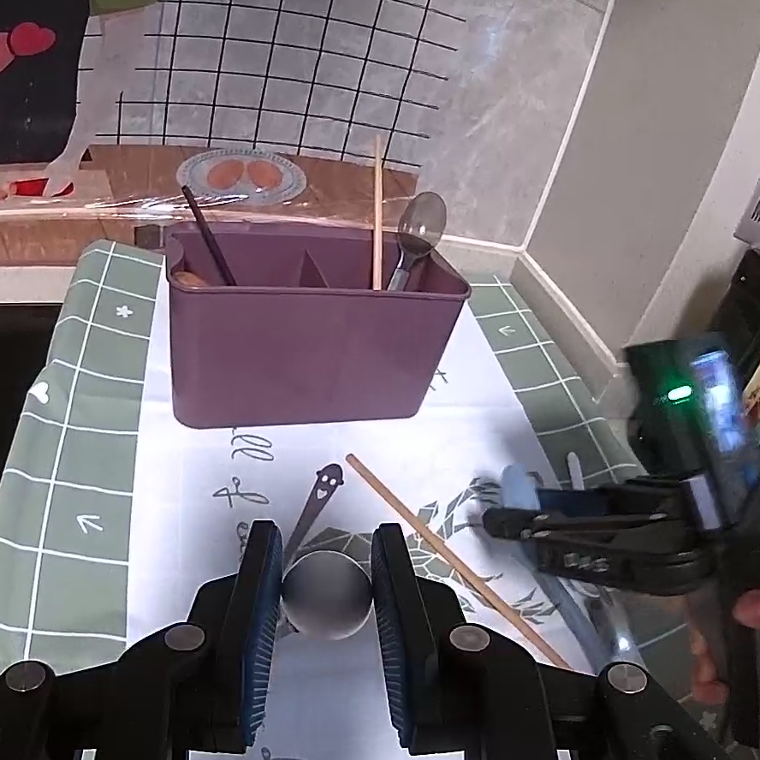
Which direction, right or left, gets the dark utensil at (199, 227) over to the chopstick at (432, 539)? -> right
The purple organizer at (299, 342) is the target. Which way does the chopstick at (432, 539) have to move in the image to reach it, right or left? -> left
On the image's horizontal axis, does the purple organizer at (299, 342) fall left or right of the metal spoon at (423, 219)? -> left
Is the purple organizer at (299, 342) too wide for fingers limited to a 38 cm opening? -> no
